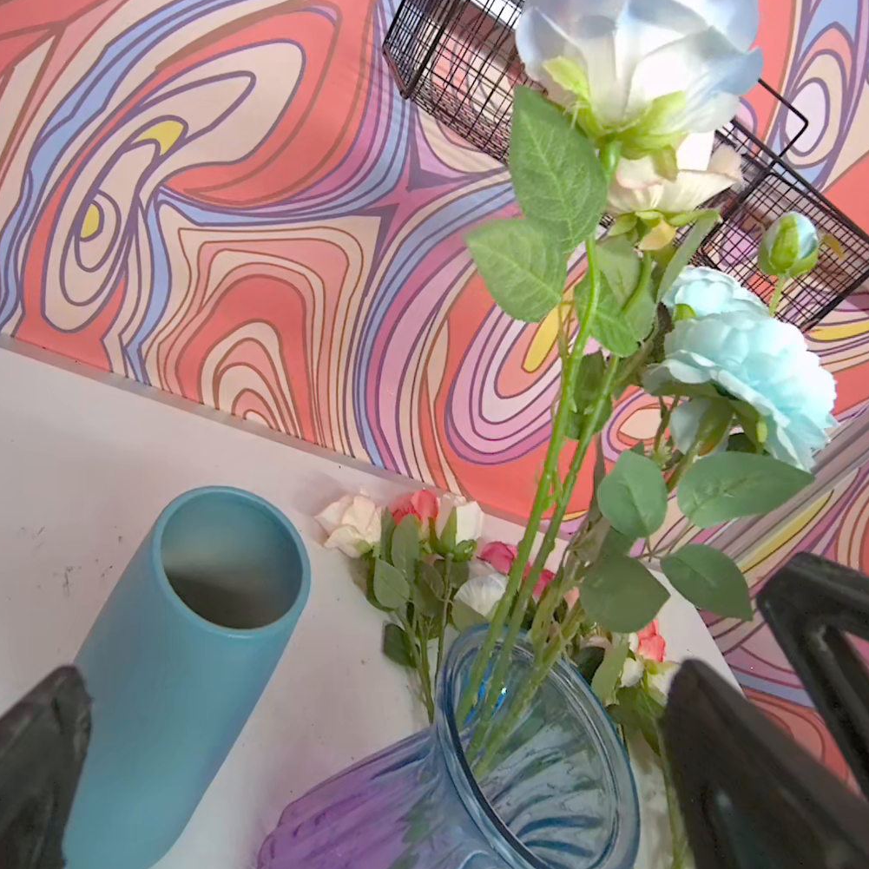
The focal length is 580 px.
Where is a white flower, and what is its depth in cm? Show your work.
Pixel: (647, 34)
Opposite edges: (516, 41), (752, 44)
Apparent span = √((752 - 516)² + (44 - 41)²) = 236 px
True span ≈ 8.4 cm
Distance from the camera = focal length × true span / apparent span = 580 × 8.4 / 236 = 20.6 cm
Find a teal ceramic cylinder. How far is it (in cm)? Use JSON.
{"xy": [195, 623], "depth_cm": 21.5}
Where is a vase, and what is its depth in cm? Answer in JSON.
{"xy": [415, 826], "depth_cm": 26.3}
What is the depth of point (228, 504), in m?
0.270
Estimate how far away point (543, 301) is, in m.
0.237
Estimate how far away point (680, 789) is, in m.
0.087
